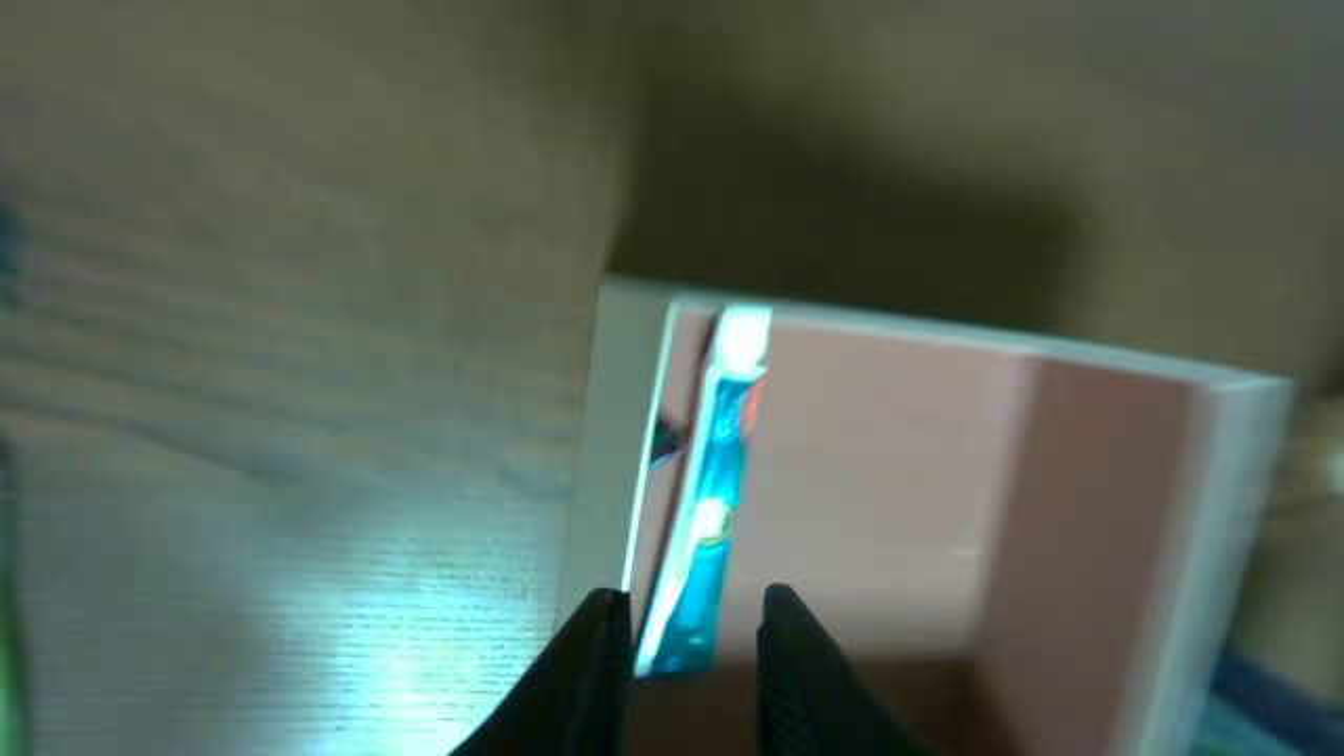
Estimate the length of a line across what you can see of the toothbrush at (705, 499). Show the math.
True span ≈ 14.2 cm
Endpoints: (671, 672), (744, 306)
Span in the image = √((744 - 671)² + (672 - 306)²) = 373 px
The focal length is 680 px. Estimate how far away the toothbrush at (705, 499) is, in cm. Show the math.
Distance from the camera = focal length · true span / span in the image = 680 · 14.2 / 373 = 25.9 cm
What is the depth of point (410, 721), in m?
0.250
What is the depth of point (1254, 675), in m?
0.328
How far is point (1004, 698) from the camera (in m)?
0.290
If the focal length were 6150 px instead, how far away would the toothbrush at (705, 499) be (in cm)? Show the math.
Distance from the camera = focal length · true span / span in the image = 6150 · 14.2 / 373 = 234.1 cm
